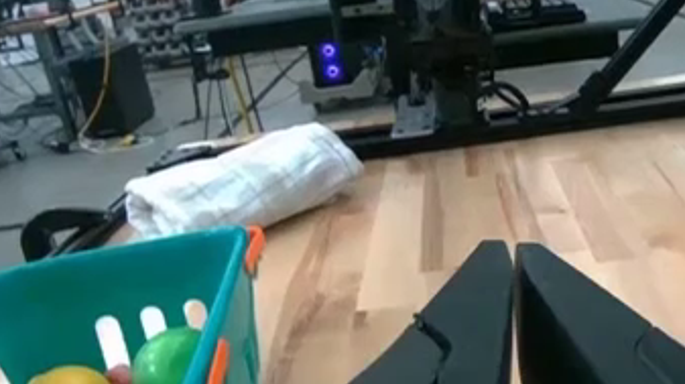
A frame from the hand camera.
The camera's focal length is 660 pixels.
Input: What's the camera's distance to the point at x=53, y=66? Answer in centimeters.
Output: 387.6 centimeters
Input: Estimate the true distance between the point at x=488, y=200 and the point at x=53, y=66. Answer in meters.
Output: 3.760 meters
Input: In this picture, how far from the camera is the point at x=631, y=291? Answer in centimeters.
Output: 42.7 centimeters
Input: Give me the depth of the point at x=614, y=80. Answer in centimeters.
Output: 69.1 centimeters
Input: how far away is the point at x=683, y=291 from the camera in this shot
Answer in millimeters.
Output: 414 millimeters
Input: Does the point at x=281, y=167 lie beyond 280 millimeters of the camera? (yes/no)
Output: yes
